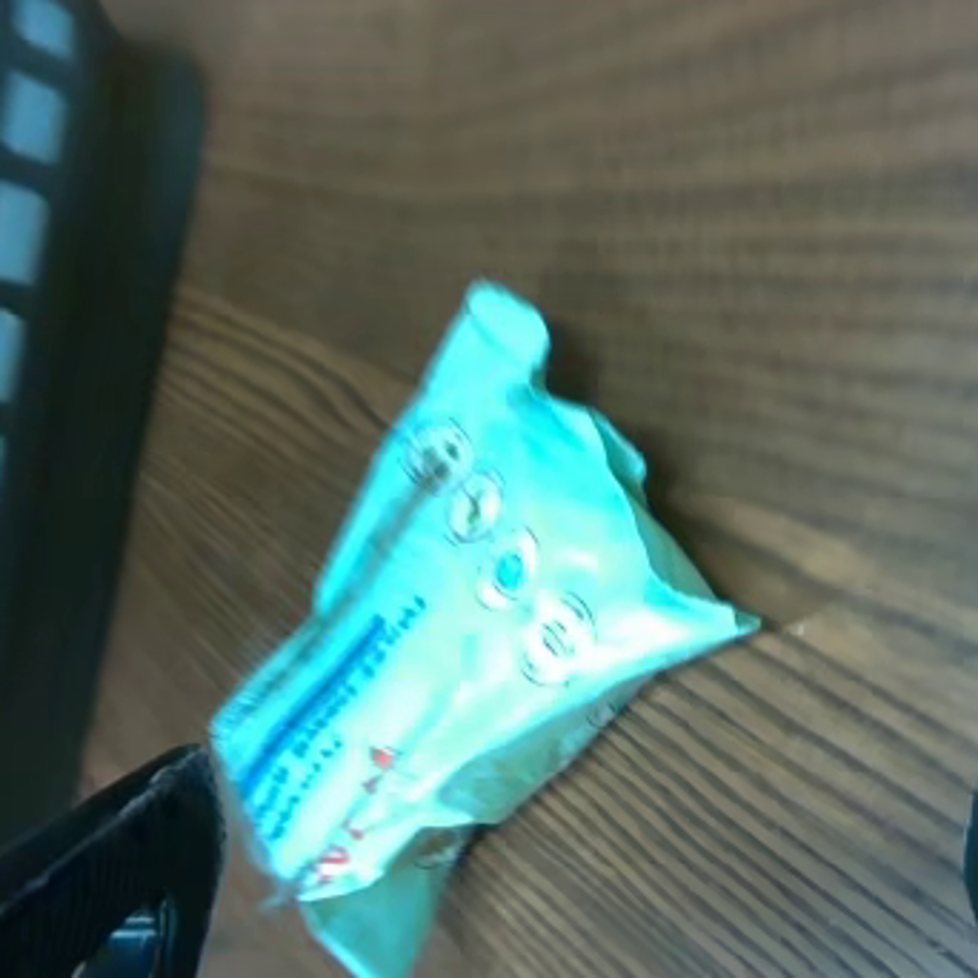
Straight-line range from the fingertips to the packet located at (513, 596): 5.3 cm.
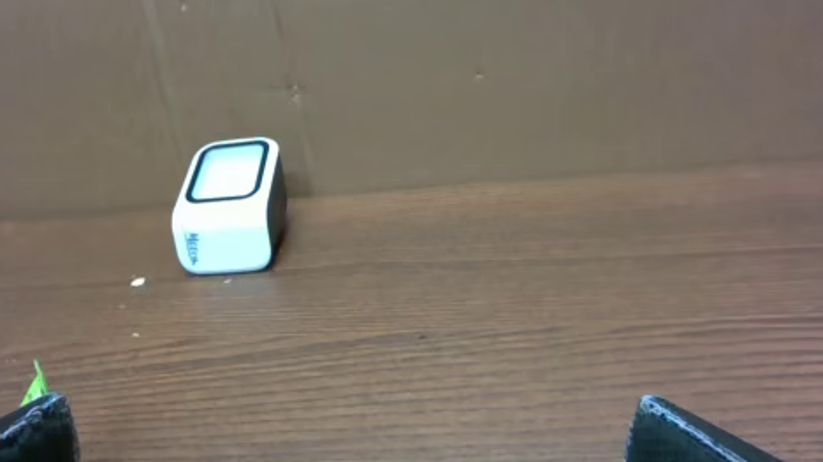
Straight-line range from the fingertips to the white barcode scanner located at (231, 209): 42.1 cm.
